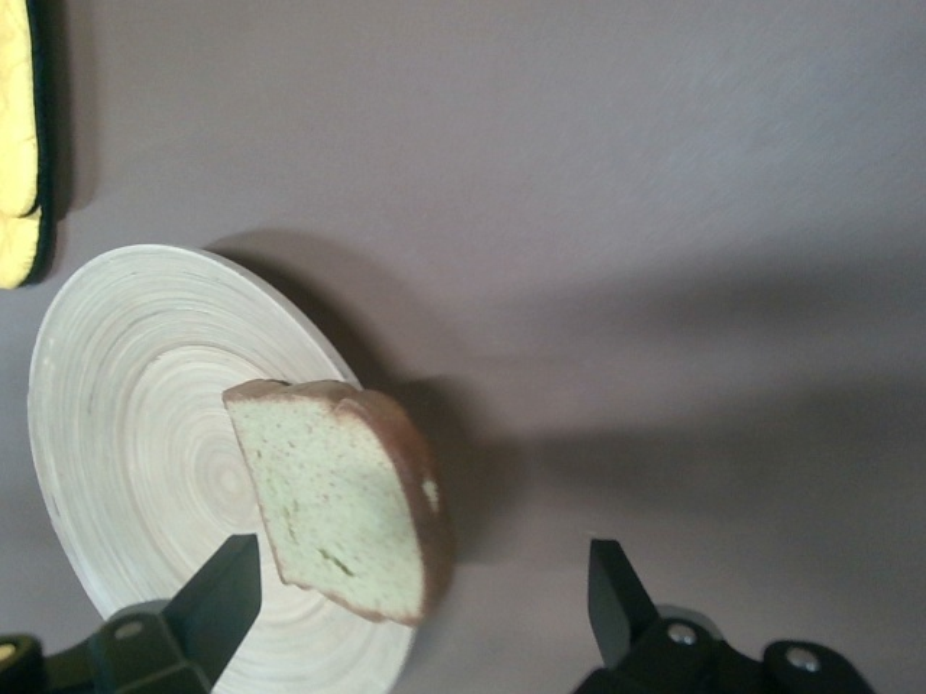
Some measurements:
the plate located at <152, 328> vert. offset from the tool axis, wrist cam (centimetres) = 5 up
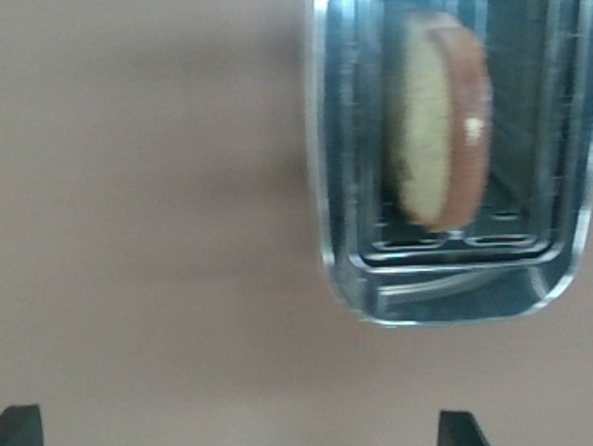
the bread located at <439, 87> vert. offset from the tool axis, wrist cam (centimetres) = 9 up
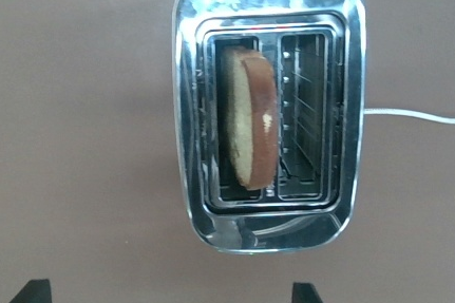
the bread vert. offset from the tool axis, wrist cam (centimetres) = 6 up
